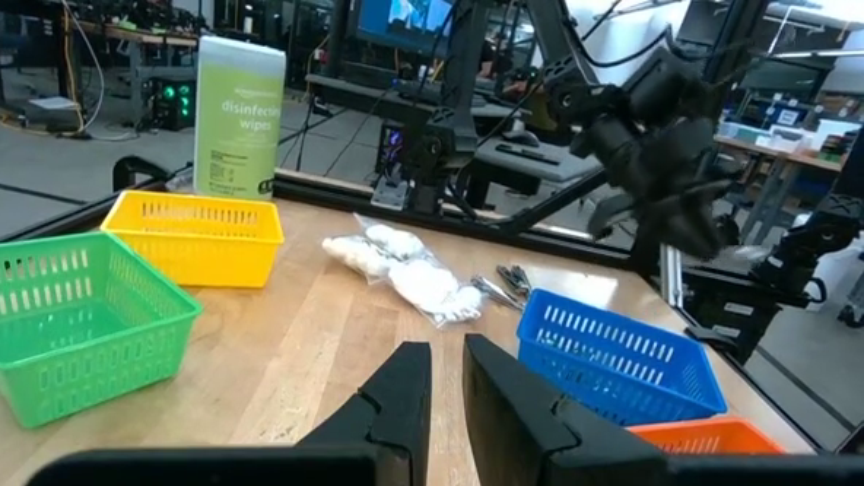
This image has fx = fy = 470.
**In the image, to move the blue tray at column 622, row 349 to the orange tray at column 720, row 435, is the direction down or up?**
down

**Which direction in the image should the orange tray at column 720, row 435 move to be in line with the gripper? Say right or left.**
left

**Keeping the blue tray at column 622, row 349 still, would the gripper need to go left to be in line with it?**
no

